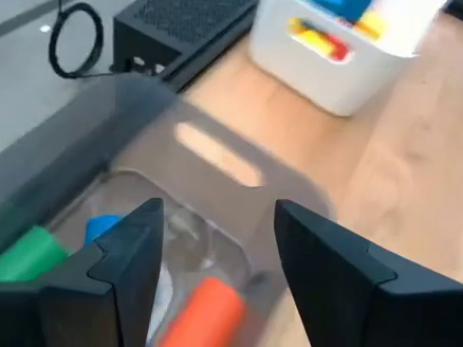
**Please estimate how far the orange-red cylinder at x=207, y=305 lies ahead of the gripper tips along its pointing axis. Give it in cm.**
4

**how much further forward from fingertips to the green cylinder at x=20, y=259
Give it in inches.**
2

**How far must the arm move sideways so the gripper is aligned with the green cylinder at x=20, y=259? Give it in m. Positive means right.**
-0.09

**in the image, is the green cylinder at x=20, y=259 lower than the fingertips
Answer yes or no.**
Yes

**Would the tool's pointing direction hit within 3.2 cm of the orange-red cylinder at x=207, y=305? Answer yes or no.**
No

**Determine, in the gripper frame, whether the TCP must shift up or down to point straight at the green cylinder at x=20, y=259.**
down

